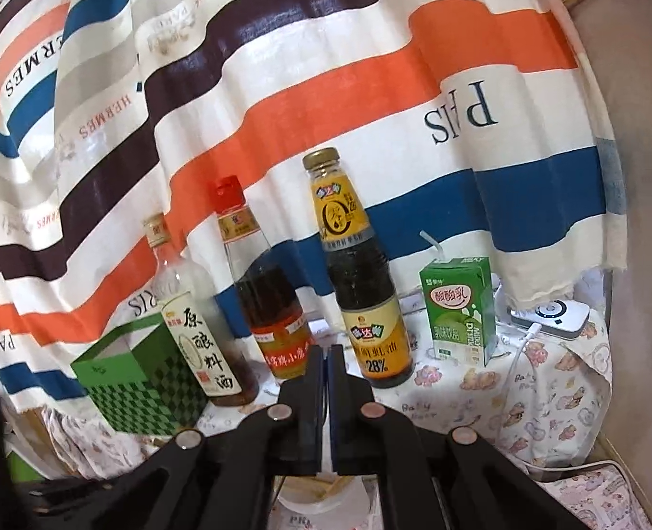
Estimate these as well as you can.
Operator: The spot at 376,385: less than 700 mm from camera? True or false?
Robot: true
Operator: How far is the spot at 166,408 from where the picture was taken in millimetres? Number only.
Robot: 281
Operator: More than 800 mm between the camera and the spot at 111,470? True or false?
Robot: false
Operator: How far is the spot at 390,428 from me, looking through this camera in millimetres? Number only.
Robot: 69
